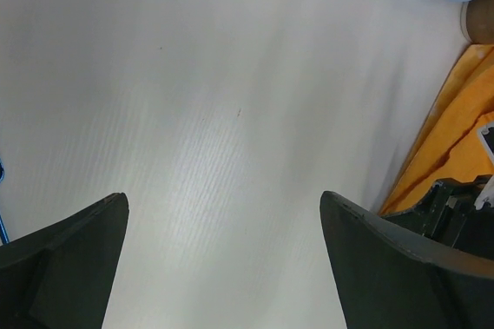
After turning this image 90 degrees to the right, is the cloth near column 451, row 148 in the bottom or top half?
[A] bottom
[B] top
A
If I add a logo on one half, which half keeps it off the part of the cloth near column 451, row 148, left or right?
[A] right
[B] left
B
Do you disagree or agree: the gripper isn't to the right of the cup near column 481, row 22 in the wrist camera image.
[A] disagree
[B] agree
B
